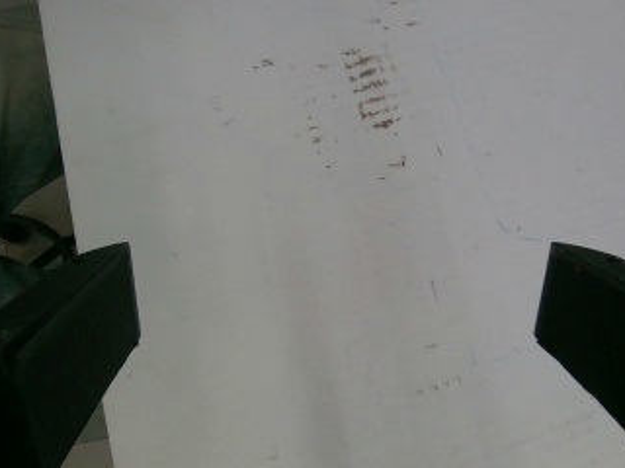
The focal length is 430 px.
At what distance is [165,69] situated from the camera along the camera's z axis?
32.2 cm

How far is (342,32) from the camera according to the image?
1.127 ft

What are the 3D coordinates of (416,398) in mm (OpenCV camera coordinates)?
(72, 114, 294)

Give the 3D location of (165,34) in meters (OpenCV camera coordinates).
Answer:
(-0.116, -0.157, 0.328)

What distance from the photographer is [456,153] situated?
33.3cm

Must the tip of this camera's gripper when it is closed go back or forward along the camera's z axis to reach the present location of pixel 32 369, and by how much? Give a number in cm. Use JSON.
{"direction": "back", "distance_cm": 5.5}

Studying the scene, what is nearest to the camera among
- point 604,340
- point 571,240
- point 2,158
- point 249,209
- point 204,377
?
point 604,340

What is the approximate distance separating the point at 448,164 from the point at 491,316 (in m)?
0.12

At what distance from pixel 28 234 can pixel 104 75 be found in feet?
2.34

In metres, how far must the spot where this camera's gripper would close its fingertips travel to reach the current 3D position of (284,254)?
0.19

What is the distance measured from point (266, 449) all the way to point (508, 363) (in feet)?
0.59

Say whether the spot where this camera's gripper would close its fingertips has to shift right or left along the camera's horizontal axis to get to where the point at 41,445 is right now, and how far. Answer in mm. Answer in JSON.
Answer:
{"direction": "left", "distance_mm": 45}

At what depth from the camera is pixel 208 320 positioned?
291 millimetres

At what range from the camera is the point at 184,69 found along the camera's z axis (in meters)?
0.32

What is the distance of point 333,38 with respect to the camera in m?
0.34

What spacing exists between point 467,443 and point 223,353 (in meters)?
0.18

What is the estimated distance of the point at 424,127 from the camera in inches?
13.18

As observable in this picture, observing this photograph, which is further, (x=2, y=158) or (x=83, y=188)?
(x=2, y=158)

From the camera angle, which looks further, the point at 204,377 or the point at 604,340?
the point at 204,377

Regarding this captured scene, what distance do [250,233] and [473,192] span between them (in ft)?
0.56

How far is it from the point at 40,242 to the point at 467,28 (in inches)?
34.97

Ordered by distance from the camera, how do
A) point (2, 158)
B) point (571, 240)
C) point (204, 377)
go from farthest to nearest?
1. point (2, 158)
2. point (571, 240)
3. point (204, 377)

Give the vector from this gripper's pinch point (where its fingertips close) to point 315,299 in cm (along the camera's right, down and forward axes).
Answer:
(-0.3, 4.0, 18.8)

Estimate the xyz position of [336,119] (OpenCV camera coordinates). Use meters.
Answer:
(0.019, -0.088, 0.329)

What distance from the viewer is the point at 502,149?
33.8 centimetres

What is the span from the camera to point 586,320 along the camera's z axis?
8.4 cm

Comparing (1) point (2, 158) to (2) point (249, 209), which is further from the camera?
(1) point (2, 158)
